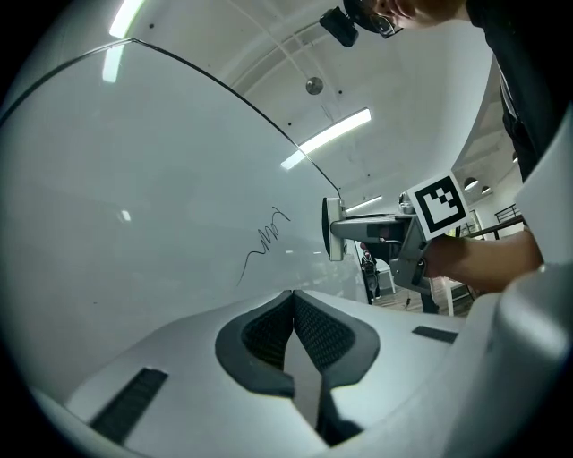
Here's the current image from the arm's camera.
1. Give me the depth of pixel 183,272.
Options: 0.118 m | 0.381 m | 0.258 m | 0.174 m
0.118 m
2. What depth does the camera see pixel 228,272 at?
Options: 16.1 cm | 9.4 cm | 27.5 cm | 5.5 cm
16.1 cm
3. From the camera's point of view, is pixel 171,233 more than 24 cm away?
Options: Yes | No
No
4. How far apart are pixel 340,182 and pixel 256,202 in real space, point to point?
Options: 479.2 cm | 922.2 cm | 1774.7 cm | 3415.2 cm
479.2 cm
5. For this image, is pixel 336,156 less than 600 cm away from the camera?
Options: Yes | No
Yes
